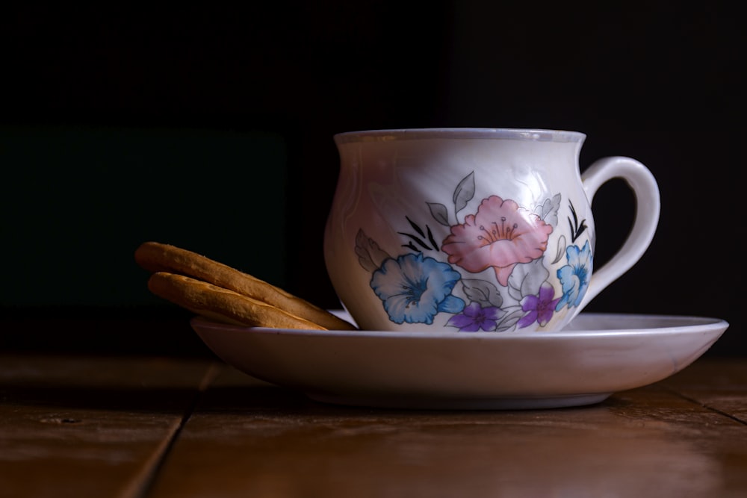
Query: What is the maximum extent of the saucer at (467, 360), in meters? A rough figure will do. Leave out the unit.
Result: 0.14
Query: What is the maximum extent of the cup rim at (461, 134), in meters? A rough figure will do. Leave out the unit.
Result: 0.07
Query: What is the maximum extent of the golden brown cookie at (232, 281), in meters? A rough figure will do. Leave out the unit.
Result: 0.07
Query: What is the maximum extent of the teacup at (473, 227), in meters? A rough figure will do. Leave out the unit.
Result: 0.10
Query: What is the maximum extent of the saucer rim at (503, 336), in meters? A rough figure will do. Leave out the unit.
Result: 0.15
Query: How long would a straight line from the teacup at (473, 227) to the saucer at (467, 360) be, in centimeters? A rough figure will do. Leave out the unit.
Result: 5
